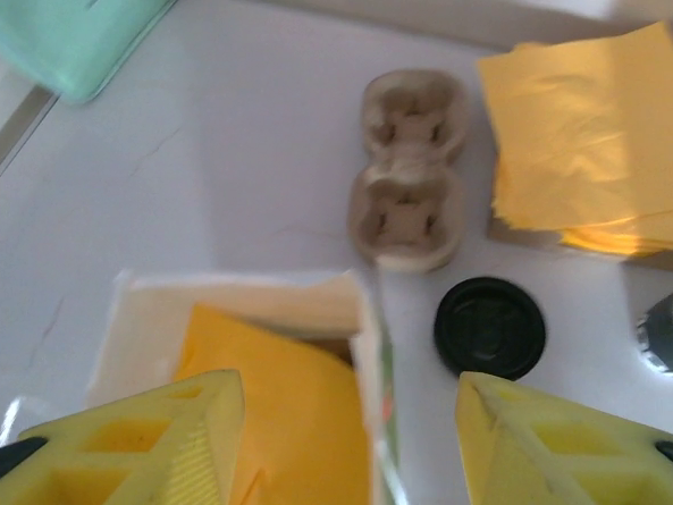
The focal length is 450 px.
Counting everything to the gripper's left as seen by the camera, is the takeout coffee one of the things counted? no
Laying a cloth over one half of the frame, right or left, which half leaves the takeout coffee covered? right
